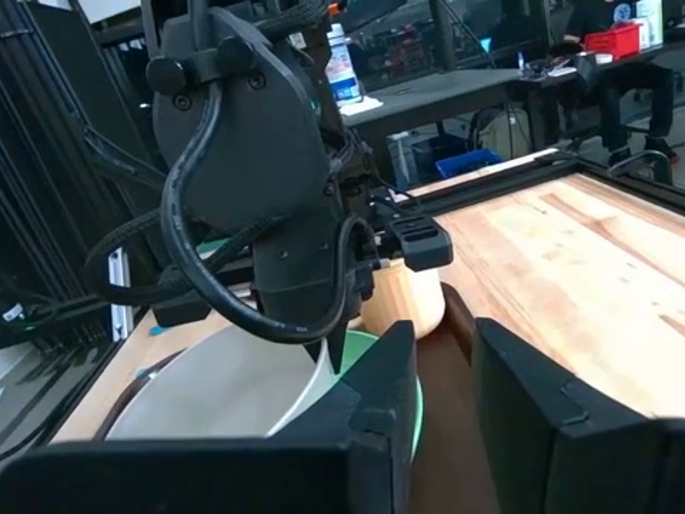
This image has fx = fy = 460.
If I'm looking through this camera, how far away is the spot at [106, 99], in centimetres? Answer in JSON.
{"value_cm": 280.7}
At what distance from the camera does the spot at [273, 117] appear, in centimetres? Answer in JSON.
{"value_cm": 17.7}
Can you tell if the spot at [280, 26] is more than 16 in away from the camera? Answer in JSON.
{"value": false}
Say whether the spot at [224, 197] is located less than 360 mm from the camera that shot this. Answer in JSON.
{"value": true}
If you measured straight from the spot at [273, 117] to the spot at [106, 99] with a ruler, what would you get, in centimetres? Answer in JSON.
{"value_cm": 305.8}
